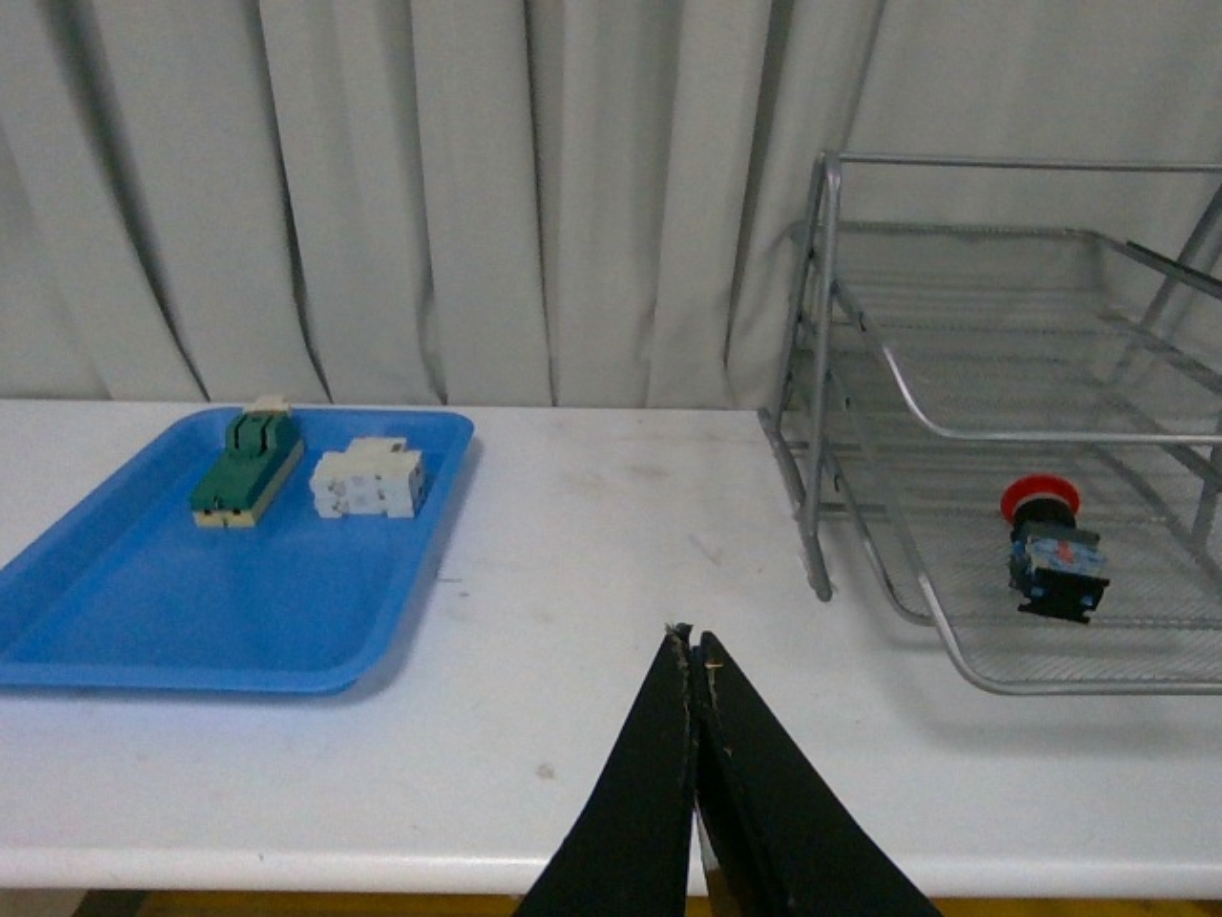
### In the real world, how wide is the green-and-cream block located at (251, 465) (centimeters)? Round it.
About 6cm.

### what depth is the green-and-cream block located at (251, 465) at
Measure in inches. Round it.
About 23in.

